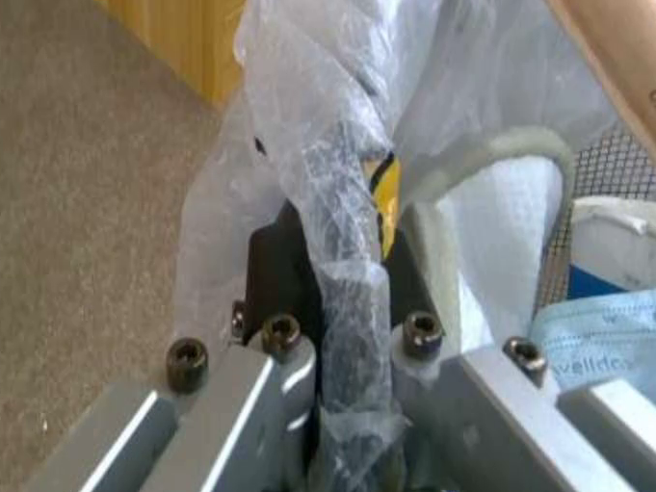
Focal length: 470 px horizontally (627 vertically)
<question>the depth at the spot at pixel x=552, y=158? Answer in cm.</question>
<answer>19.1</answer>
<question>which is deeper the spot at pixel x=466, y=203 or the spot at pixel x=49, y=229</question>
<answer>spot at pixel x=49, y=229</answer>
<question>How far from the camera would you say the spot at pixel x=17, y=347 is? Answer in cm.</question>
<answer>38.7</answer>
<question>Checking: how far is the spot at pixel x=358, y=414 from my camera right now? Answer in cm.</question>
<answer>9.8</answer>
<question>What's the z-distance of the spot at pixel x=472, y=18 from the camera? Answer in cm.</question>
<answer>15.6</answer>
<question>Looking at this photo, what's the depth of the spot at pixel x=54, y=295? Answer in cm.</question>
<answer>41.7</answer>
<question>How distant is the spot at pixel x=358, y=414 from the spot at pixel x=17, y=347? Answer in cm.</question>
<answer>40.3</answer>
